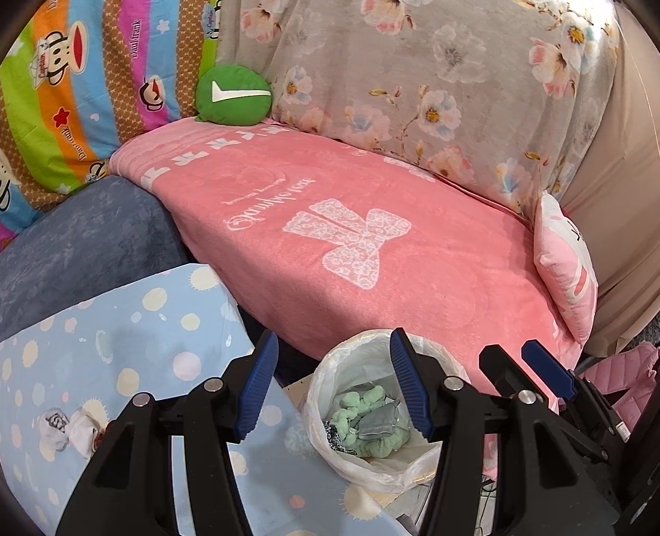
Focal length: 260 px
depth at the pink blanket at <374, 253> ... 20.3 inches
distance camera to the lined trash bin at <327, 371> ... 13.7 inches
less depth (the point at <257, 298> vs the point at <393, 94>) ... The point at <257, 298>
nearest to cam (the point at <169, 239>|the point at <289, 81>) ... The point at <169, 239>
